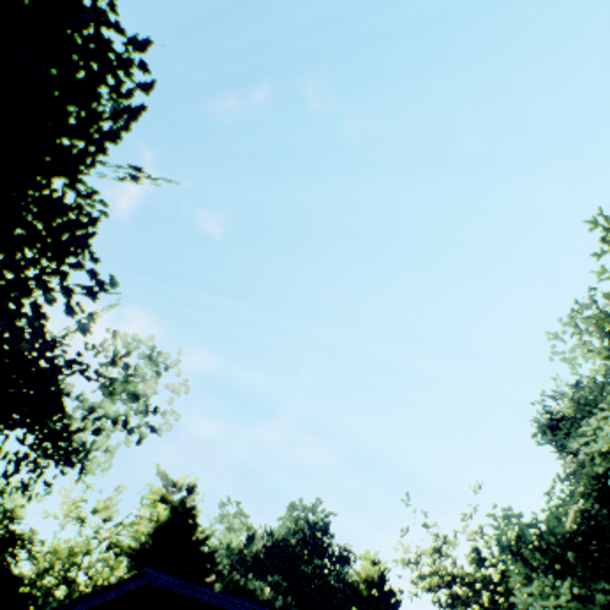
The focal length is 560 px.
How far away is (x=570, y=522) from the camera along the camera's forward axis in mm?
29660

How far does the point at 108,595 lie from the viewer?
29.0ft

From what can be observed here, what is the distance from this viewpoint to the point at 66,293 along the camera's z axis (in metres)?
17.2

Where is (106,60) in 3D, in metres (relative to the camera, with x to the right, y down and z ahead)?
(-4.73, -5.63, 15.26)

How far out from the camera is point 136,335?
2687cm

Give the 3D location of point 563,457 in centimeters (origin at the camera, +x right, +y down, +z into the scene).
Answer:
(1770, 1064, 3634)

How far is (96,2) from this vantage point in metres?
16.6

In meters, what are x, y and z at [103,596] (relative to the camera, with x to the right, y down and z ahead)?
(-3.34, 4.87, 8.83)

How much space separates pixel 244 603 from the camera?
340 inches

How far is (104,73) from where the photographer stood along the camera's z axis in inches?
610

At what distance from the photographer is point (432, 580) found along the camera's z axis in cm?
4882

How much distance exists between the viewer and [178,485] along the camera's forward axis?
135ft
